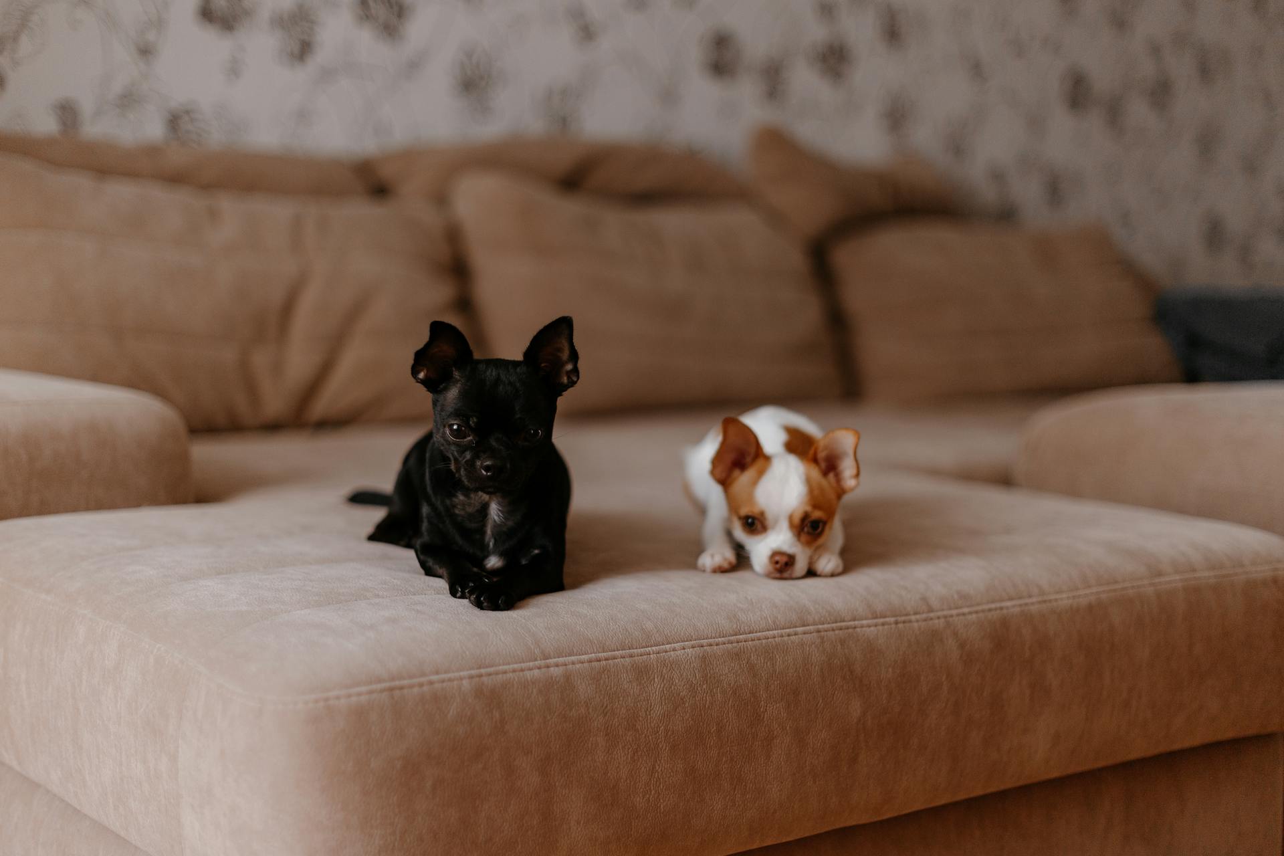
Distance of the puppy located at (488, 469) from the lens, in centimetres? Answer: 141.2
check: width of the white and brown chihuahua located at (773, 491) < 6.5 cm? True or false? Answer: False.
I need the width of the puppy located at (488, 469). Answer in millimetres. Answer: 141
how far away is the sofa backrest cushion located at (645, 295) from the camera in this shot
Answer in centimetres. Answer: 243.8
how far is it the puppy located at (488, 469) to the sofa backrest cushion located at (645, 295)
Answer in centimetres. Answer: 105.7
